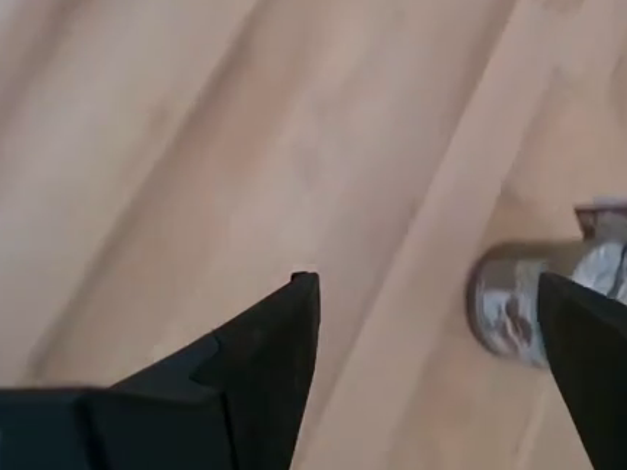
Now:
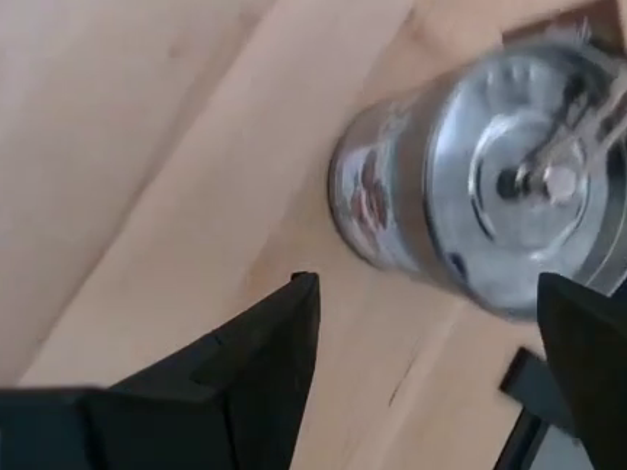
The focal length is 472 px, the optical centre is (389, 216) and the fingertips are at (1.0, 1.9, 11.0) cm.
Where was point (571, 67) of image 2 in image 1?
[624, 246]
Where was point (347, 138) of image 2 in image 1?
[482, 274]
